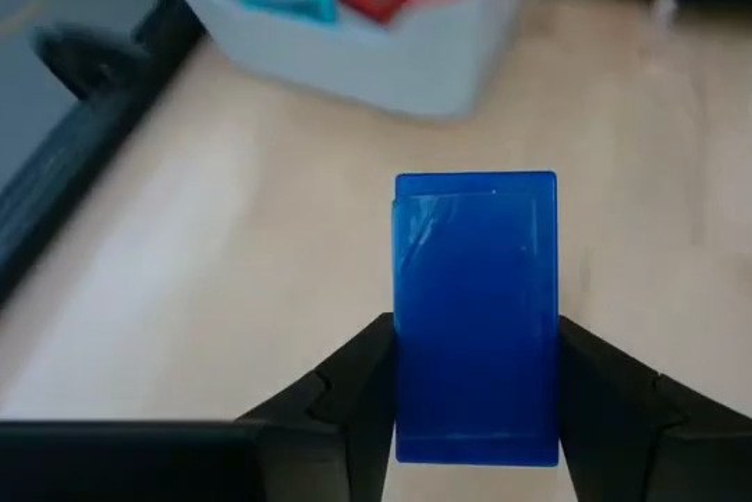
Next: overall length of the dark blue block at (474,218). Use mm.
Estimated 62 millimetres.

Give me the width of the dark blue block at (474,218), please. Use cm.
About 3 centimetres.

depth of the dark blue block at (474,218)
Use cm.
The dark blue block at (474,218) sits about 10 centimetres away.

